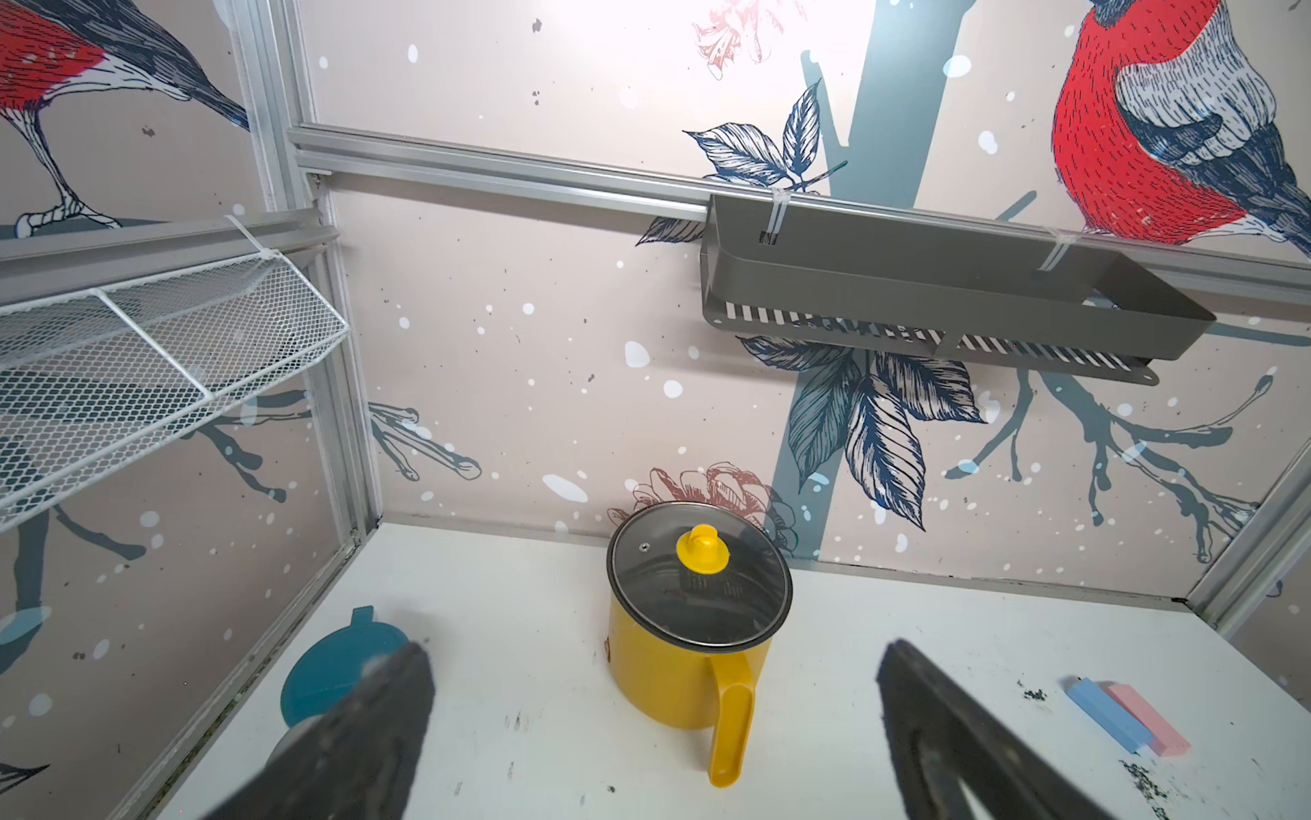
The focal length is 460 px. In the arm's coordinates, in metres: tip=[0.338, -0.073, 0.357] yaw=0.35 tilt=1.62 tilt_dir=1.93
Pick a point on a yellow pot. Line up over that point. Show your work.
Yellow pot: pixel (683, 639)
Where the gripper would land: below the picture
Gap right in the picture ≈ 0.053 m
Gap up in the picture ≈ 0.191 m
Picture right, in the arm's axes = (cos(yaw), sin(yaw)) = (cos(0.35), sin(0.35)) = (0.939, 0.343)
Picture up, in the arm's axes = (-sin(yaw), cos(yaw)) = (-0.343, 0.939)
Move = gap right × picture right + gap up × picture up = 0.053 × (0.939, 0.343) + 0.191 × (-0.343, 0.939) = (-0.016, 0.198) m
New position = tip + move = (0.338, -0.073) + (-0.016, 0.198) = (0.322, 0.125) m
Distance to move = √((-0.016)² + 0.198²) = 0.199 m
Lined up already (within 0.02 m)? 0.199 ≥ 0.02, so no
